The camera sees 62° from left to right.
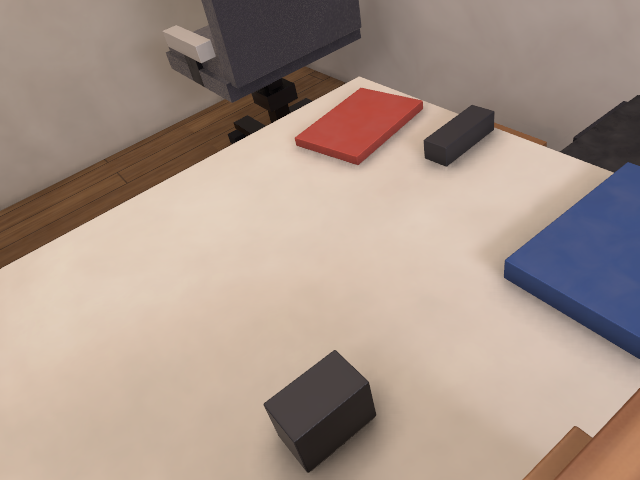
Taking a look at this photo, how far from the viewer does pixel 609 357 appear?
60.9cm

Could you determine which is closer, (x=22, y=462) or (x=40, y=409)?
(x=22, y=462)

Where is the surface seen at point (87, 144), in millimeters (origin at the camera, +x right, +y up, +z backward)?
(-1167, 479, -2679)

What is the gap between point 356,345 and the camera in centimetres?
68.7

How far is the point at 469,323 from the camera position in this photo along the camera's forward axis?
680 millimetres

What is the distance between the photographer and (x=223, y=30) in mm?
1683

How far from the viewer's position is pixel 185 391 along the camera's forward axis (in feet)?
2.25

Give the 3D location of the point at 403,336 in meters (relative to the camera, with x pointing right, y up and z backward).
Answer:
(0.107, -0.124, -0.684)

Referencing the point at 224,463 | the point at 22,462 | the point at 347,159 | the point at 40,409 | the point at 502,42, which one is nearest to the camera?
the point at 224,463

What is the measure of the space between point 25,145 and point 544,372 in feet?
8.46

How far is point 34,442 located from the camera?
670 millimetres

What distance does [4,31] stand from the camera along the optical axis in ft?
7.41

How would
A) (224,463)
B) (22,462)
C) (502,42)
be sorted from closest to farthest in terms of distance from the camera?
1. (224,463)
2. (22,462)
3. (502,42)

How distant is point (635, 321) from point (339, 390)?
1.118 feet

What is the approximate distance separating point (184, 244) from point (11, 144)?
202.0 centimetres

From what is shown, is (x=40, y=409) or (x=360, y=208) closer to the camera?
(x=40, y=409)

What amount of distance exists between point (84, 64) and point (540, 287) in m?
2.46

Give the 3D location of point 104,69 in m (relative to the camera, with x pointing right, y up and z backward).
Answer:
(-1.036, 0.820, -2.567)

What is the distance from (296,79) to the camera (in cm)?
303.9

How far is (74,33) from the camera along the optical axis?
242.1cm

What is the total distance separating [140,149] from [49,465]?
2333 mm

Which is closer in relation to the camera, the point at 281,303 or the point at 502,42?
the point at 281,303

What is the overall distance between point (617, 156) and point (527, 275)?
50.2cm
